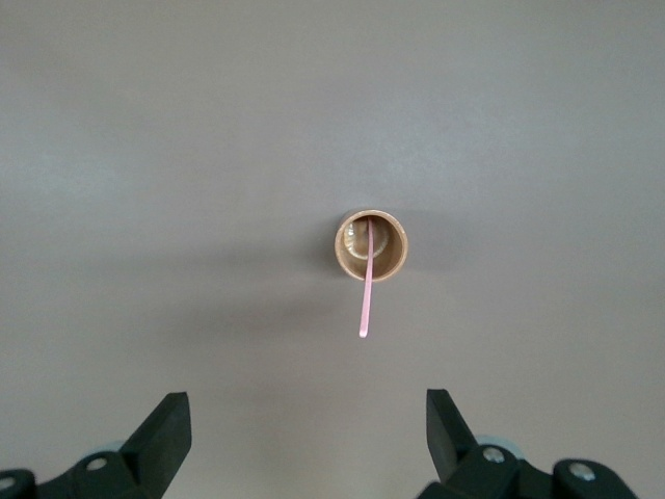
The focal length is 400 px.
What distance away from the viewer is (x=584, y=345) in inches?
22.96

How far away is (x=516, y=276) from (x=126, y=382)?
1.985 ft

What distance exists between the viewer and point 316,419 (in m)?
0.614

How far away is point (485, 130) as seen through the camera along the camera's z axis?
0.543 meters

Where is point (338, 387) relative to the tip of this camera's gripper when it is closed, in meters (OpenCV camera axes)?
(0.016, 0.145, 0.441)

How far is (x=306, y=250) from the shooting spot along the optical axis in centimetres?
57.6

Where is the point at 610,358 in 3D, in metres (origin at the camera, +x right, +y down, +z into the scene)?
(0.404, 0.157, 0.584)

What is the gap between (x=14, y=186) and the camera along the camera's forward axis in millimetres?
575

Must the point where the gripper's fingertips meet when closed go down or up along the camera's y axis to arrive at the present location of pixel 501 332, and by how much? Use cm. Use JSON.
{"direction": "down", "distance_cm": 5.8}

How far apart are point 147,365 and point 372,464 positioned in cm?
37.9

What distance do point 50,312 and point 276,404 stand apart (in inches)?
14.54

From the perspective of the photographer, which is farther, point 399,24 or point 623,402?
point 623,402

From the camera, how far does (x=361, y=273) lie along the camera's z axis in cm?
48.0

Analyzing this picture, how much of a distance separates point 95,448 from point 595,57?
926 mm

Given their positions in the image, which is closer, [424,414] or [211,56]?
[211,56]

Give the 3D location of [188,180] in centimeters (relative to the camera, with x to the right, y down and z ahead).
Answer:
(-20.7, -10.0, 56.7)

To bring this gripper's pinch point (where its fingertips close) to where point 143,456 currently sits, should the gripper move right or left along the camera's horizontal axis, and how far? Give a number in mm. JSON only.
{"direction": "left", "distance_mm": 44}

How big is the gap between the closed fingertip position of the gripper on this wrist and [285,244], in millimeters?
422

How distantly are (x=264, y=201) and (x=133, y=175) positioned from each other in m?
0.190

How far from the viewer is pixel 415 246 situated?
1.870 ft

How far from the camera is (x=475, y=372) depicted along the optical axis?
0.594 meters

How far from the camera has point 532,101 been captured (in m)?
0.536

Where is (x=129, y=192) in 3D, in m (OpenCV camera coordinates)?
(-0.294, -0.083, 0.572)

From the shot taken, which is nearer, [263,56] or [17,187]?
[263,56]

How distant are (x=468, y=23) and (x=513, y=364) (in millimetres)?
480
